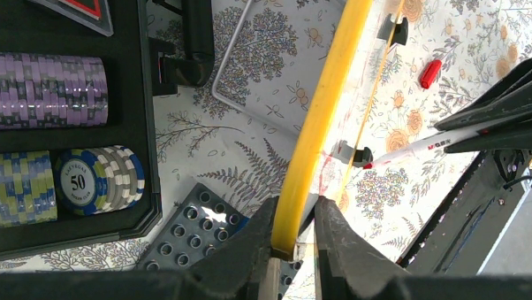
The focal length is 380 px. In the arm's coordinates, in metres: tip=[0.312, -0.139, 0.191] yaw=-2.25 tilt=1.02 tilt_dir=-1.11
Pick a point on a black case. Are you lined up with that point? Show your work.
Black case: pixel (1, 23)
Spot straight below the gripper: (175, 185)
Gap right in the picture: about -0.106 m
Gap up in the picture: about 0.091 m
Picture right, in the arm's axes = (cos(yaw), sin(yaw)) = (cos(-2.25), sin(-2.25)) = (-0.628, -0.778)
Picture up, in the arm's axes = (-sin(yaw), cos(yaw)) = (0.778, -0.628)
Move = gap right * picture right + gap up * picture up = -0.106 * (-0.628, -0.778) + 0.091 * (0.778, -0.628) = (0.137, 0.025) m
Goal = tip + move = (0.312, -0.139) + (0.137, 0.025) = (0.449, -0.114) m
Length of the move = sqrt(0.137^2 + 0.025^2) = 0.139 m
Lined up (within 0.02 m)? 0.139 >= 0.02, so no
